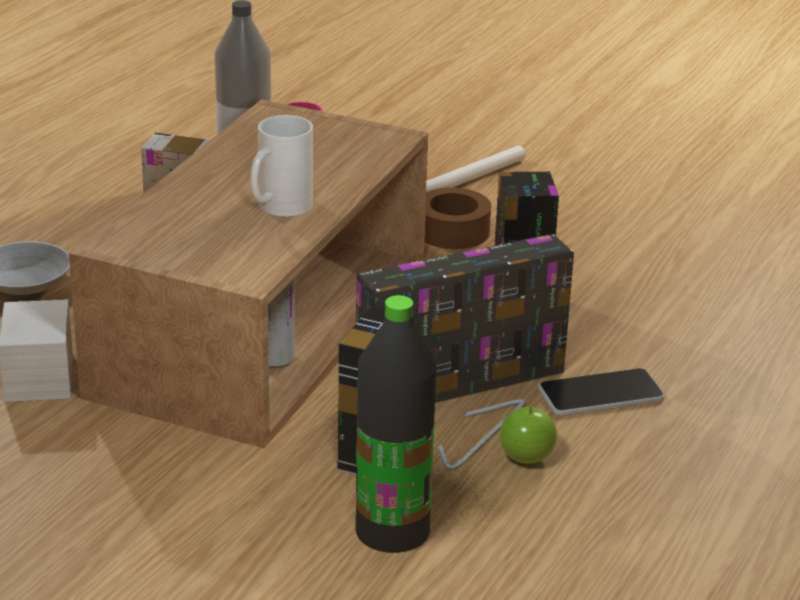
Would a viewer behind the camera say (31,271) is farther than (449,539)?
Yes

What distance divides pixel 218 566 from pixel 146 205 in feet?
1.767

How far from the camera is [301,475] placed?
2.146 meters

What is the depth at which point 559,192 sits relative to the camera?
9.318 ft

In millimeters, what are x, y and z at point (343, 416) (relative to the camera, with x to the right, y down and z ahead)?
(-69, 142, 2114)

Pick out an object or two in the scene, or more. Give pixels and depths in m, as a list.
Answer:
- mug (284,166): 2.237 m
- phone (600,391): 2.312 m

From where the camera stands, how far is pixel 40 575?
6.458ft

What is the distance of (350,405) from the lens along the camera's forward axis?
6.896ft

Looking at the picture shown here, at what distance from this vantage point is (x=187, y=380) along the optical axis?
86.30 inches

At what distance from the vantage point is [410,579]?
1.979 meters

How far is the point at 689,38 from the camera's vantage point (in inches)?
135.61

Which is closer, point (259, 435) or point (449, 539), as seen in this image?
point (449, 539)

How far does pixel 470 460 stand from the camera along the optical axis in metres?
2.183

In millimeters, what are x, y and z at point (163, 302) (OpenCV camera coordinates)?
(-292, 3, 2148)

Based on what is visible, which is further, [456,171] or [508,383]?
[456,171]

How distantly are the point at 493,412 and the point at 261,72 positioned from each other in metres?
0.738

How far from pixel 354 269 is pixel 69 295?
416 millimetres

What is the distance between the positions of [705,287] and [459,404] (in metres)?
0.497
